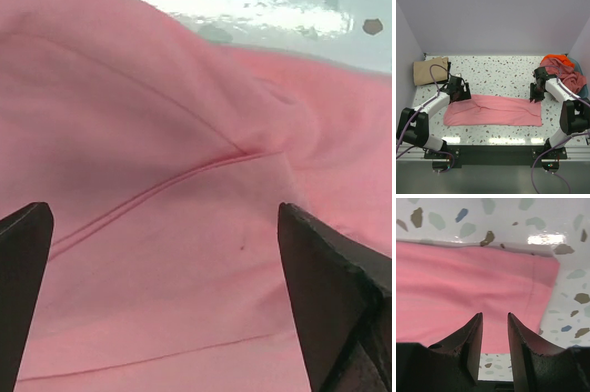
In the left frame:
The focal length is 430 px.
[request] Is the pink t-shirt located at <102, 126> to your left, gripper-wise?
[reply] yes
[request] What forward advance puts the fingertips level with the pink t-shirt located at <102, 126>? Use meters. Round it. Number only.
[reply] 0.05
